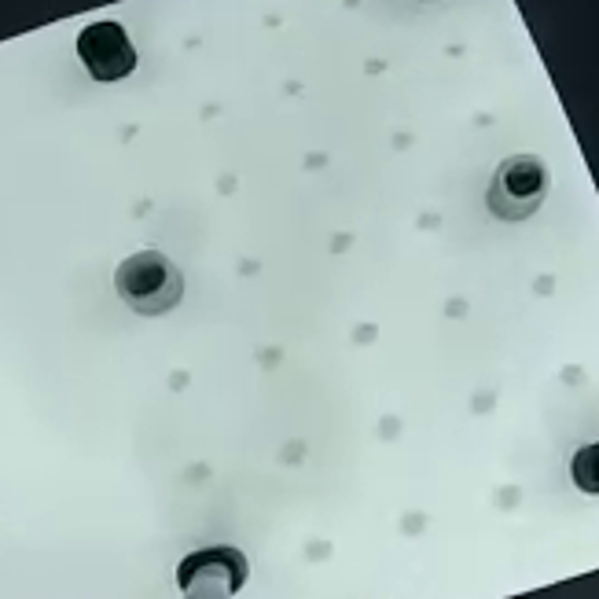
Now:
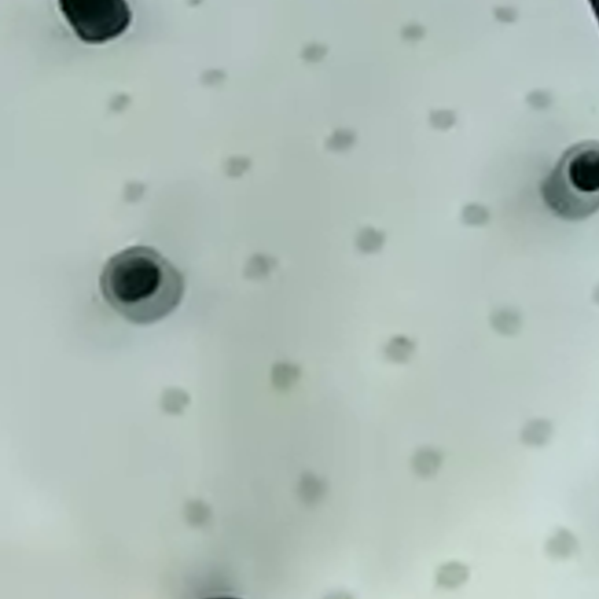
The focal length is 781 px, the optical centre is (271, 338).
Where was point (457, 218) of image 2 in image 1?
[414, 223]
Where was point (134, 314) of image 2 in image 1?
[143, 308]
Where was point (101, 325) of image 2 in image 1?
[115, 318]
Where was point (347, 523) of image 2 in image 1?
[323, 480]
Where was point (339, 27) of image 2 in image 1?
[315, 64]
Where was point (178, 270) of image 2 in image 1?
[180, 270]
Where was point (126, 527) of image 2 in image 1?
[138, 487]
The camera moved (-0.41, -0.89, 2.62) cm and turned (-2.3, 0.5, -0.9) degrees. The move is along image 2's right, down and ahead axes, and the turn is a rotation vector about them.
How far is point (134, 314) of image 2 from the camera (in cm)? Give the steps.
Match in image 1: (143, 308)
Lens distortion: small
With the camera's turn undone = (143, 308) rotated by (2.3, -0.5, 0.9) degrees = (136, 274)
Parallax in y = 274 - 314 = -40 px
Pixels from centre = 274 - 338 = -64 px
Depth = (focal length · move down - pixels from centre · move ahead) / parallax = (781 · (-0.89) - (-64) · 2.62) / (-40) = (-695.09 - (-167.68)) / (-40) = -527.41 / (-40) = 13.2 cm
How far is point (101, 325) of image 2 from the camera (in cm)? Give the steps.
Match in image 1: (115, 318)
Lens distortion: small
With the camera's turn undone = (115, 318) rotated by (2.3, -0.5, 0.9) degrees = (108, 284)
Parallax in y = 284 - 325 = -41 px
Pixels from centre = 284 - 338 = -54 px
Depth = (focal length · move down - pixels from centre · move ahead) / parallax = (781 · (-0.89) - (-54) · 2.62) / (-41) = (-695.09 - (-141.48)) / (-41) = -553.61 / (-41) = 13.5 cm
